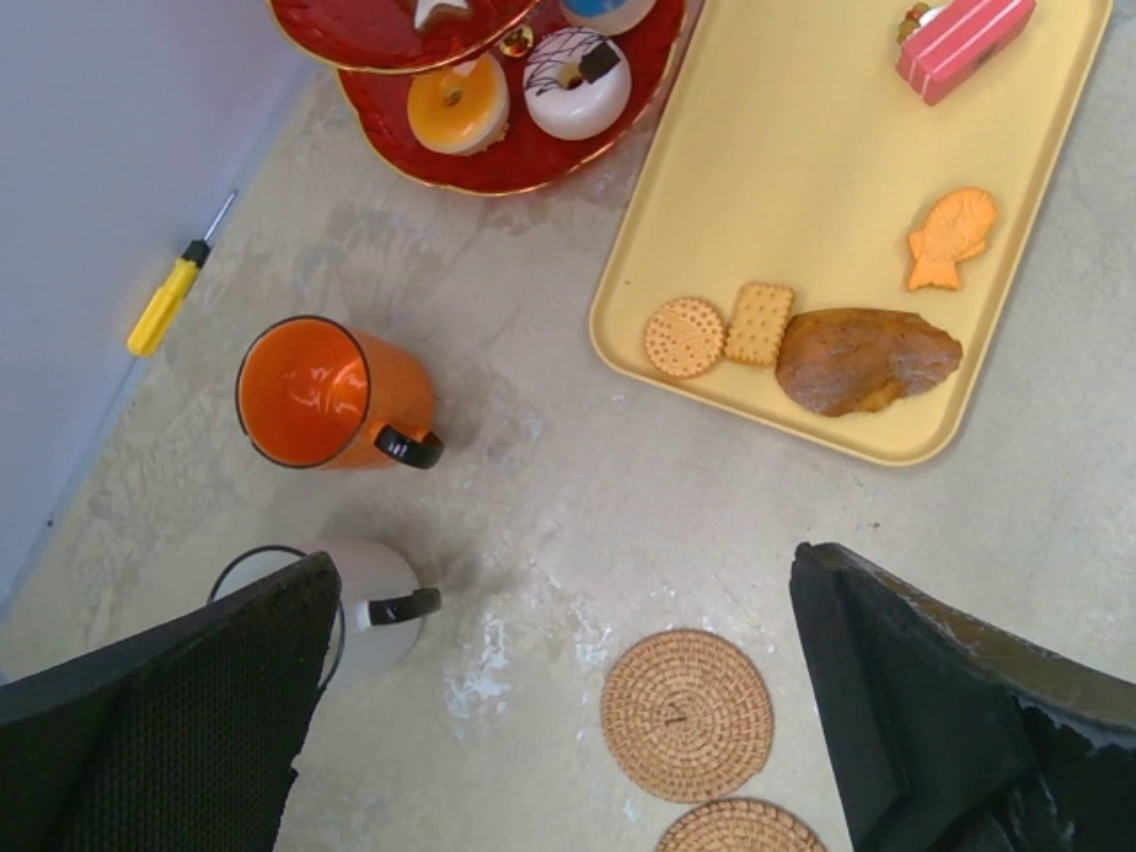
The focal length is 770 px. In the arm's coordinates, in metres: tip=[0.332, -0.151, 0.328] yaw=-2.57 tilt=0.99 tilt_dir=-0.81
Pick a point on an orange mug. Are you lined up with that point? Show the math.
Orange mug: pixel (331, 389)
Spot straight below the gripper: (746, 542)
Gap right in the image ≈ -0.263 m
Gap up in the image ≈ 0.097 m
Image right, in the arm's axes = (cos(yaw), sin(yaw)) = (cos(-2.57), sin(-2.57)) = (-0.841, -0.541)
Image up, in the arm's axes = (-sin(yaw), cos(yaw)) = (0.541, -0.841)
Move = gap right · image right + gap up · image up = -0.263 · (-0.841, -0.541) + 0.097 · (0.541, -0.841) = (0.274, 0.061) m
Goal = tip + move = (0.332, -0.151) + (0.274, 0.061) = (0.606, -0.090) m
Distance to move = √(0.274² + 0.061²) = 0.281 m
Lined up (within 0.02 m)? 0.281 ≥ 0.02, so no
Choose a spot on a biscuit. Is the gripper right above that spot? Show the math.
Biscuit: pixel (764, 300)
Spot straight below the gripper: (746, 542)
Gap right in the image ≈ 0.014 m
Gap up in the image ≈ 0.138 m
Image right, in the arm's axes = (cos(yaw), sin(yaw)) = (cos(-2.57), sin(-2.57)) = (-0.841, -0.541)
Image up, in the arm's axes = (-sin(yaw), cos(yaw)) = (0.541, -0.841)
Move = gap right · image right + gap up · image up = 0.014 · (-0.841, -0.541) + 0.138 · (0.541, -0.841) = (0.063, -0.124) m
Goal = tip + move = (0.332, -0.151) + (0.063, -0.124) = (0.395, -0.275) m
Distance to move = √(0.063² + (-0.124)²) = 0.139 m
Lined up (within 0.02 m)? 0.139 ≥ 0.02, so no
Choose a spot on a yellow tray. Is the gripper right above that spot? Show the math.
Yellow tray: pixel (806, 158)
Spot straight below the gripper: (746, 542)
Gap right in the image ≈ 0.041 m
Gap up in the image ≈ 0.227 m
Image right, in the arm's axes = (cos(yaw), sin(yaw)) = (cos(-2.57), sin(-2.57)) = (-0.841, -0.541)
Image up, in the arm's axes = (-sin(yaw), cos(yaw)) = (0.541, -0.841)
Move = gap right · image right + gap up · image up = 0.041 · (-0.841, -0.541) + 0.227 · (0.541, -0.841) = (0.088, -0.213) m
Goal = tip + move = (0.332, -0.151) + (0.088, -0.213) = (0.420, -0.364) m
Distance to move = √(0.088² + (-0.213)²) = 0.230 m
Lined up (within 0.02 m)? 0.230 ≥ 0.02, so no
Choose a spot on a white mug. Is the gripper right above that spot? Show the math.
White mug: pixel (382, 599)
Spot straight below the gripper: (746, 542)
Gap right in the image ≈ -0.198 m
Gap up in the image ≈ -0.033 m
Image right, in the arm's axes = (cos(yaw), sin(yaw)) = (cos(-2.57), sin(-2.57)) = (-0.841, -0.541)
Image up, in the arm's axes = (-sin(yaw), cos(yaw)) = (0.541, -0.841)
Move = gap right · image right + gap up · image up = -0.198 · (-0.841, -0.541) + (-0.033) · (0.541, -0.841) = (0.149, 0.135) m
Goal = tip + move = (0.332, -0.151) + (0.149, 0.135) = (0.481, -0.016) m
Distance to move = √(0.149² + 0.135²) = 0.201 m
Lined up (within 0.02 m)? 0.201 ≥ 0.02, so no
